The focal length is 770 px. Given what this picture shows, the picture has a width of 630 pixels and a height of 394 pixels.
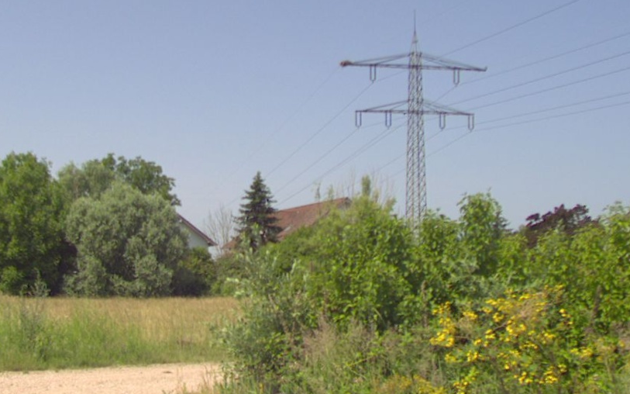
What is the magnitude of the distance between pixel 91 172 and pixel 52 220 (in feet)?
32.6

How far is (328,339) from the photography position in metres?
6.10

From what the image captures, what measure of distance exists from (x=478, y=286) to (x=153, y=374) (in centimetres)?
758

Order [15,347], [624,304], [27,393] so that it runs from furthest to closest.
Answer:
1. [15,347]
2. [27,393]
3. [624,304]

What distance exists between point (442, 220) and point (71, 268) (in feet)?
178

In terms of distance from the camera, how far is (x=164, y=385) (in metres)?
11.0

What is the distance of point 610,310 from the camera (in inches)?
266

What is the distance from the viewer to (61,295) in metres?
53.5

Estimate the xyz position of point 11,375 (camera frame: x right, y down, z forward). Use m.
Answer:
(-4.70, 2.68, 11.27)

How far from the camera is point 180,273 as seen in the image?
59.5m

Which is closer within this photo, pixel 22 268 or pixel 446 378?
pixel 446 378

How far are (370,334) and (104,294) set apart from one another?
49491 millimetres

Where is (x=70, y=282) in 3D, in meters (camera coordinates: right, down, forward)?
(-17.64, 5.93, 53.76)

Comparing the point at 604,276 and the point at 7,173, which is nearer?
the point at 604,276

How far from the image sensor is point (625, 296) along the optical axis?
21.7 feet

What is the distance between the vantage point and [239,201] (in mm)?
75695

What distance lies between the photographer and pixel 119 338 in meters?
16.6

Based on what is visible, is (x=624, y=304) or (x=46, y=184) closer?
(x=624, y=304)

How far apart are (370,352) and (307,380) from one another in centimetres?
87

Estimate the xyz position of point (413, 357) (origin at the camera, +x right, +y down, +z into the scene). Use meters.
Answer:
(0.73, 1.20, 6.03)

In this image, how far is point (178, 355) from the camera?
1540cm

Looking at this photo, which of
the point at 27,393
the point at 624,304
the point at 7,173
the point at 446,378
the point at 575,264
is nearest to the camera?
the point at 446,378

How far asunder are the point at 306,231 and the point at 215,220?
33.1 feet
